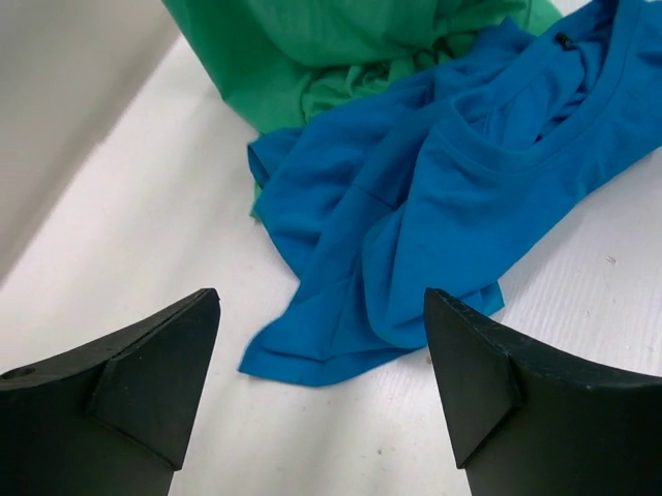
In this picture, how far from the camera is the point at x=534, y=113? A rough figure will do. Relative to the camera, the point at x=534, y=113 sits at a depth of 27 cm.
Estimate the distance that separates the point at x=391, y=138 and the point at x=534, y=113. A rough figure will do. As the crow flies, the point at x=391, y=138 to the point at x=534, y=113 is 10 cm.
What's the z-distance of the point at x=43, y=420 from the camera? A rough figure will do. The image puts the point at x=43, y=420 at a depth of 6 cm.
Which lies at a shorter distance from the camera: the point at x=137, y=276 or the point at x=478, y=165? Looking at the point at x=137, y=276 and the point at x=478, y=165, the camera sits closer to the point at x=478, y=165.
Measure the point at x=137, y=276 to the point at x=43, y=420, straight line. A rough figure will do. The point at x=137, y=276 and the point at x=43, y=420 sit about 38 cm from each other.
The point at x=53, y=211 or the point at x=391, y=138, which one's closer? Weighing the point at x=391, y=138 against the point at x=53, y=211 for camera distance, the nearer is the point at x=391, y=138.
